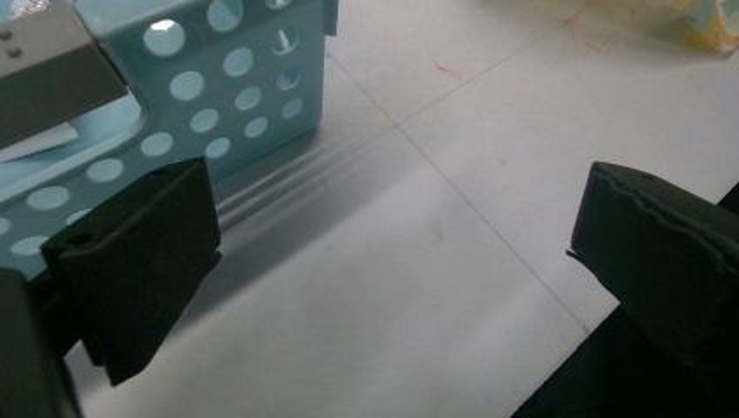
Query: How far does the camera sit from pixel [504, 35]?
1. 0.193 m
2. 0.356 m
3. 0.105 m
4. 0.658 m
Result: 1. 0.193 m
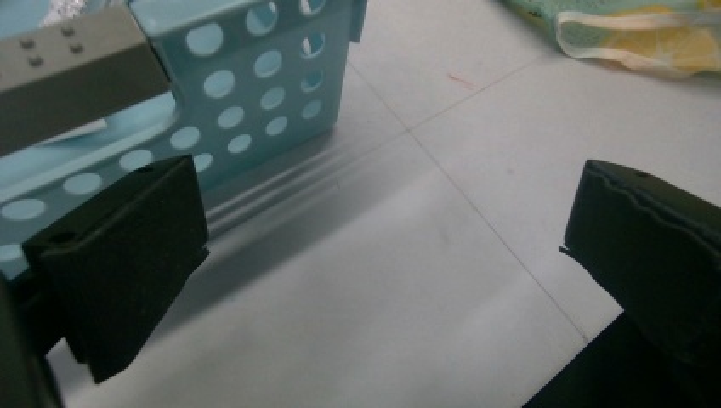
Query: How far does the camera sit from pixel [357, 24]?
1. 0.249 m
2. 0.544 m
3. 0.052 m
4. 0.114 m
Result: 4. 0.114 m
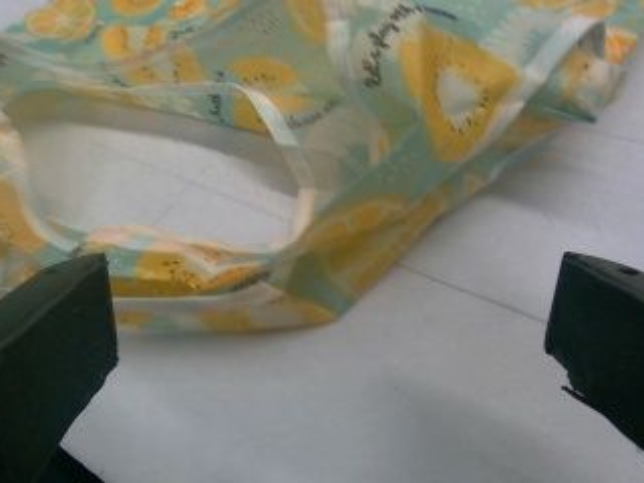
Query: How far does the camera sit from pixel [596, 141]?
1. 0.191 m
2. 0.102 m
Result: 1. 0.191 m
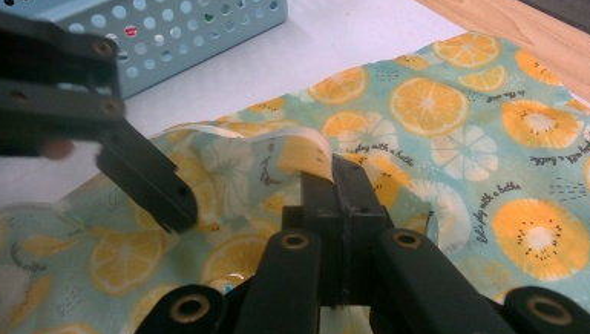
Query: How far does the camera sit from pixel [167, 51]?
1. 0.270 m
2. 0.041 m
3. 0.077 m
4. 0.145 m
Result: 1. 0.270 m
